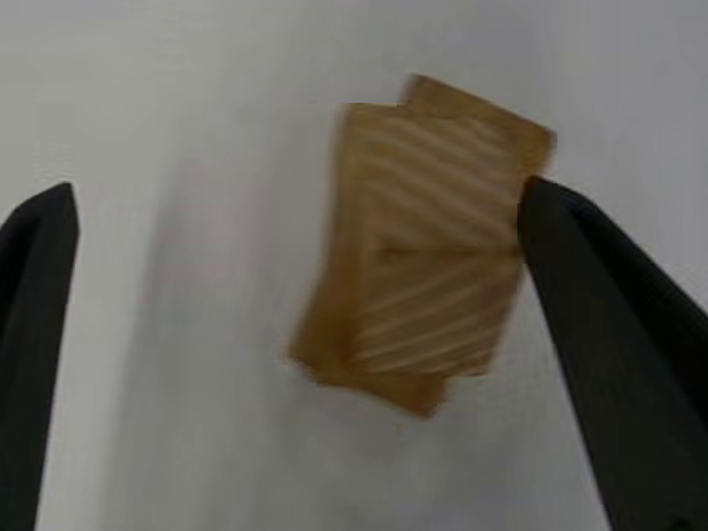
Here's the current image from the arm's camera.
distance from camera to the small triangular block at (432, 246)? That's 14.5 cm.
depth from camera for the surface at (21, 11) About 18.0 cm.
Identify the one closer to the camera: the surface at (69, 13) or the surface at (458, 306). The surface at (458, 306).
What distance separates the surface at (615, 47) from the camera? Roughly 20.0 cm from the viewpoint.
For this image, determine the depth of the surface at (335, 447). Its depth is about 19.5 cm.
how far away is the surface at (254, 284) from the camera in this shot Maybe 19.1 cm.
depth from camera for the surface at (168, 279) 18.8 cm.
